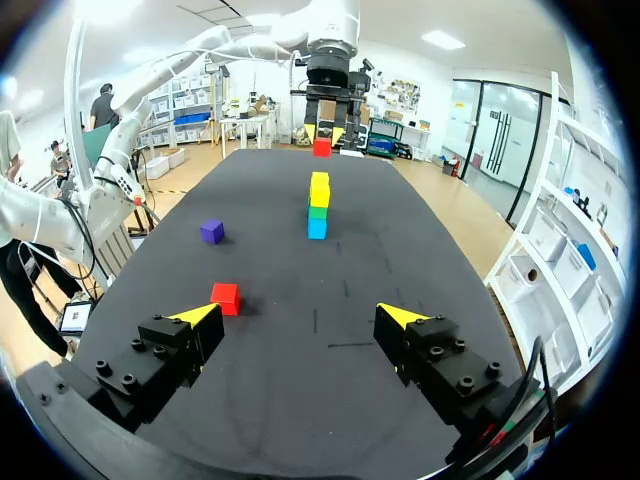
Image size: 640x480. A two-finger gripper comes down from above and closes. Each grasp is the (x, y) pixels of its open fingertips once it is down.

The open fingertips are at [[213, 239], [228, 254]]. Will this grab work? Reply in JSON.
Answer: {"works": false, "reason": "finger_hits_object"}

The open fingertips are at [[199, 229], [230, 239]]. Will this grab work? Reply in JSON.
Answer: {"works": true}

